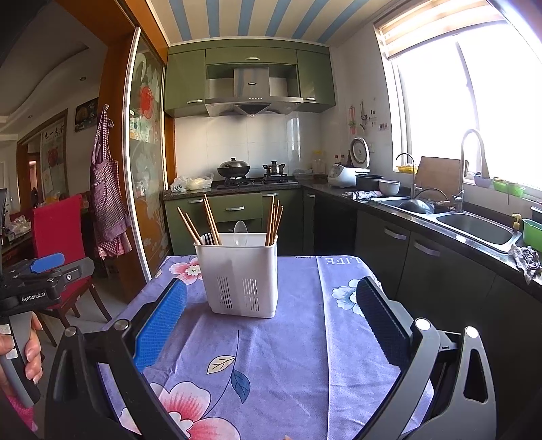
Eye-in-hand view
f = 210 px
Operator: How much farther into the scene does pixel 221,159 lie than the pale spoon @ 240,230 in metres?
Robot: 1.80
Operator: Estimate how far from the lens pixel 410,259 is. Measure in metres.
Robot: 0.66
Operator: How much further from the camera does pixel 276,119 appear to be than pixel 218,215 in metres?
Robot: 0.49
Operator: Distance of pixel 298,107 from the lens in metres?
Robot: 2.00
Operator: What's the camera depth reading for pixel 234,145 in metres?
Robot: 2.17
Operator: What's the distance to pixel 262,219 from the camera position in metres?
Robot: 1.86
